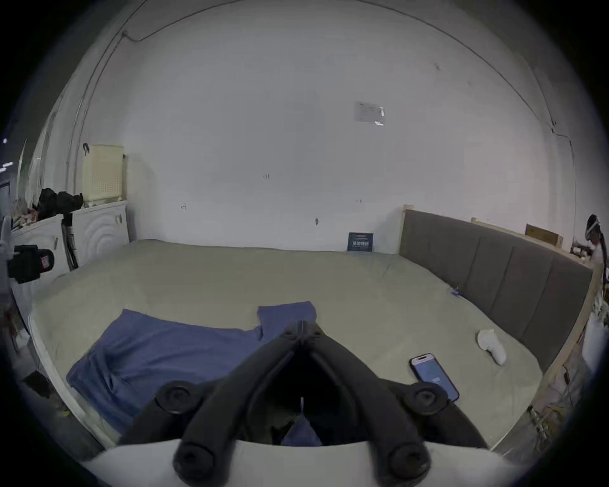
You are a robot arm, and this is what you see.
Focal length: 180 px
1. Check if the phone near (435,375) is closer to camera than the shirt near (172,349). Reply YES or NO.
YES.
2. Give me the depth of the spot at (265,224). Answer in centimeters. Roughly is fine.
Approximately 117 centimeters.
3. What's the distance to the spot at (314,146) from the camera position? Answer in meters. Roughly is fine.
Approximately 1.05 meters.
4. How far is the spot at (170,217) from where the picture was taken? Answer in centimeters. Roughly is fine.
Approximately 115 centimeters.
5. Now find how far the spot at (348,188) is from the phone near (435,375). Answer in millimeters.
Approximately 1084 millimeters.
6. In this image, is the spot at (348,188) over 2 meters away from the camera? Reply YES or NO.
NO.
